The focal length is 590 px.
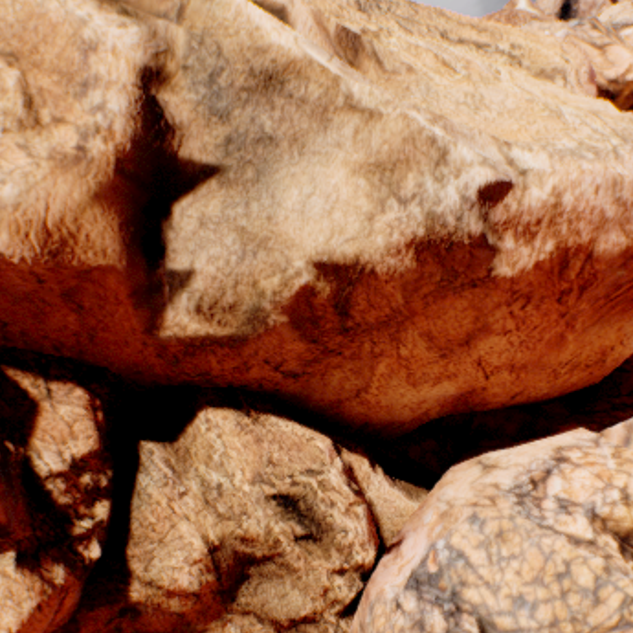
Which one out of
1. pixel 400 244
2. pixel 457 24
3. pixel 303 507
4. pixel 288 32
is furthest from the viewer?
pixel 457 24

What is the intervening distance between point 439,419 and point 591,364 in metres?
2.72

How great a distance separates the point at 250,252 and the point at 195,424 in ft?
9.40

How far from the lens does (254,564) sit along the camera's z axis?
8.49m

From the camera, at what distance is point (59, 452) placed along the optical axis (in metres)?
7.42

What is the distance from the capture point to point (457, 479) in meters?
8.55

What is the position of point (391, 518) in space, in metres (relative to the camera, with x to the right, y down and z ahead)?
(1.25, 3.33, 9.21)

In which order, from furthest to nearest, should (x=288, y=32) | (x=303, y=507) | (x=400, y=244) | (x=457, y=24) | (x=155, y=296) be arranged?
1. (x=457, y=24)
2. (x=303, y=507)
3. (x=155, y=296)
4. (x=288, y=32)
5. (x=400, y=244)

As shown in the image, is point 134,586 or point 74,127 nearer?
point 74,127

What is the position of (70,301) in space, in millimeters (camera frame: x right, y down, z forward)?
(-2709, -107, 7034)

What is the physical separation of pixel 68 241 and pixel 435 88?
5016mm

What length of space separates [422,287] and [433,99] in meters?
2.81

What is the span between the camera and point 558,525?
6.87m

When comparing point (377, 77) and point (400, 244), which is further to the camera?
point (377, 77)

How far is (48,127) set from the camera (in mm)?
6535

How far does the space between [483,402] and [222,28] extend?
241 inches

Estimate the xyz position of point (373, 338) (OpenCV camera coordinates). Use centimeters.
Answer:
(77, 32, 760)

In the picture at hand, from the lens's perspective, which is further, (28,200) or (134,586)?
(134,586)

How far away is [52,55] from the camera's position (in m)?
6.70

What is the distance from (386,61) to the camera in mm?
8541

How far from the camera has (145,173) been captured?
23.0 feet

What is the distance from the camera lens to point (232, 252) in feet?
23.3

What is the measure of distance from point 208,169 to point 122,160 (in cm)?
91
